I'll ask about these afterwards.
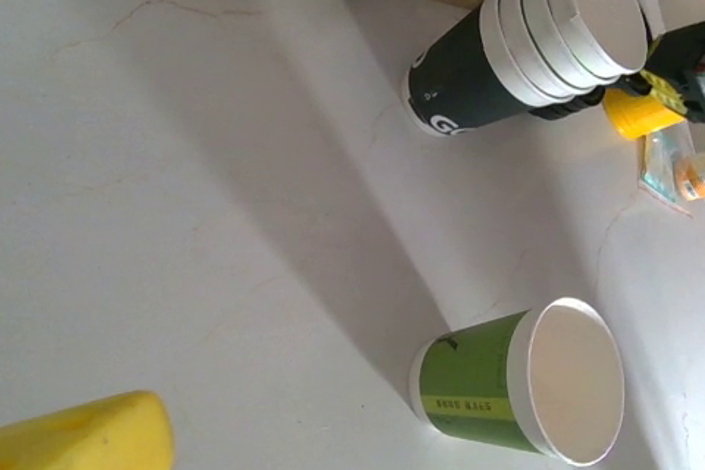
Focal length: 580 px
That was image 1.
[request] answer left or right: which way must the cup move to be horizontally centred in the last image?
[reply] Left
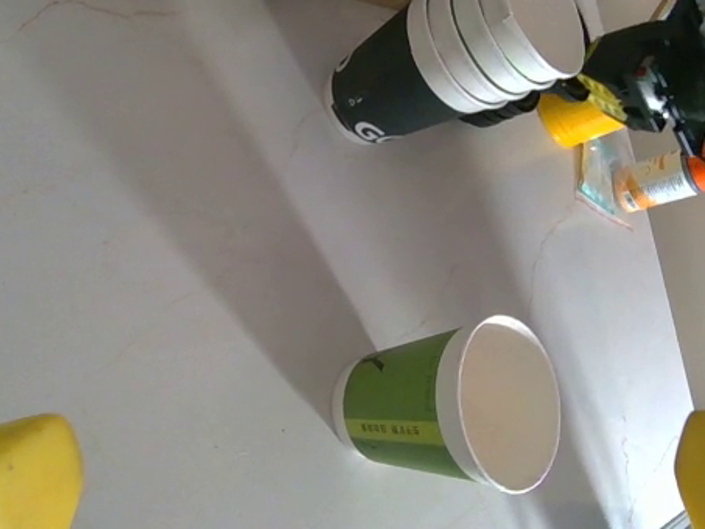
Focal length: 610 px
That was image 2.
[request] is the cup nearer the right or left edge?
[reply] Right
